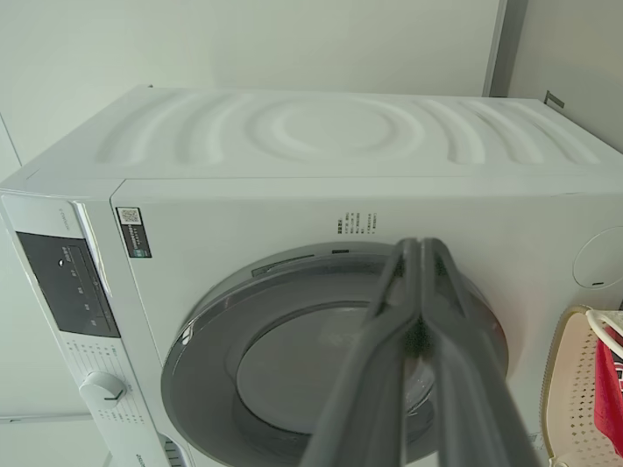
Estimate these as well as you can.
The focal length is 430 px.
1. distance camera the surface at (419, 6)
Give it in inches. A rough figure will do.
About 30 in
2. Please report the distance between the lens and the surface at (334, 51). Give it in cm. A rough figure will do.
About 82 cm
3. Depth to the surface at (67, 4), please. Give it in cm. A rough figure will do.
About 82 cm
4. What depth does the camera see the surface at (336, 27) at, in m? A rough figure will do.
About 0.79 m
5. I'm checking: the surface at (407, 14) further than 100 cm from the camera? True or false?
False
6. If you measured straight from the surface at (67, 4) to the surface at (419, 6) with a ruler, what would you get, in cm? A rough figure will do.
About 60 cm
